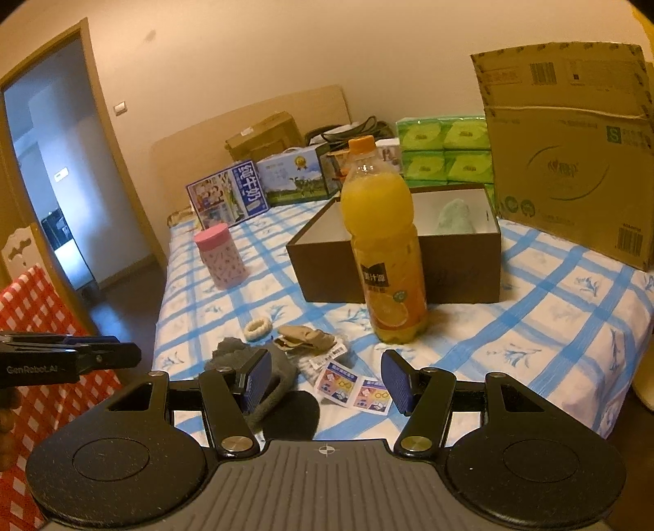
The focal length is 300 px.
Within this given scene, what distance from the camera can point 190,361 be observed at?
499 millimetres

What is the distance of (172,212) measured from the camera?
172.8 centimetres

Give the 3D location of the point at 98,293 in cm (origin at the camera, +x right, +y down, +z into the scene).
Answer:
(-249.8, 11.7, 267.5)

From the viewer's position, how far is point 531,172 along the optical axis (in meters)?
0.507

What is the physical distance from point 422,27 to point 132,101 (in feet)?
5.657

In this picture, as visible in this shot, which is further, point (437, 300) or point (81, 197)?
point (81, 197)

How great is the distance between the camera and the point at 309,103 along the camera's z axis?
1830mm

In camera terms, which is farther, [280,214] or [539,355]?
[280,214]

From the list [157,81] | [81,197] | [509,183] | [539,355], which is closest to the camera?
[539,355]

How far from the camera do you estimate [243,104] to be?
169.2cm

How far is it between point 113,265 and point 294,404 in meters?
3.187

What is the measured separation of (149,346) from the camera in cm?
165.9

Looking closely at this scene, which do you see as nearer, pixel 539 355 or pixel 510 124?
pixel 539 355

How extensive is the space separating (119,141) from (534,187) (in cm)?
211.2

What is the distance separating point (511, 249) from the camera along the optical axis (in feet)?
1.732

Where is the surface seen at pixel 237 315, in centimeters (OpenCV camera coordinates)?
(-17.8, 6.5, 59.4)

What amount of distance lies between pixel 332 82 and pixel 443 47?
1.041 meters

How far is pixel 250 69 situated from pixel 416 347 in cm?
202.4

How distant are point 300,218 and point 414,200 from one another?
47.6cm

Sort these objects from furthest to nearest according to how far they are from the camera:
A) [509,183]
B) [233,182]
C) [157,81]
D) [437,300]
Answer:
[157,81], [233,182], [509,183], [437,300]

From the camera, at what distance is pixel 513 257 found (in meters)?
0.505

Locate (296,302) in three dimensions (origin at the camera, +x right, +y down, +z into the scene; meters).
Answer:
(-0.056, 0.037, 0.578)

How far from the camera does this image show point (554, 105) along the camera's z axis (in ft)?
1.221
